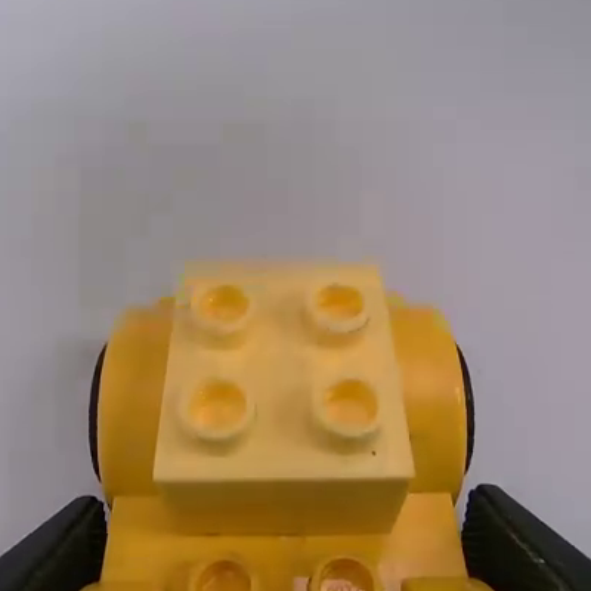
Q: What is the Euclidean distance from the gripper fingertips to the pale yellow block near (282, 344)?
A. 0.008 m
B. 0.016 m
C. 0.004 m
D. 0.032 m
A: D
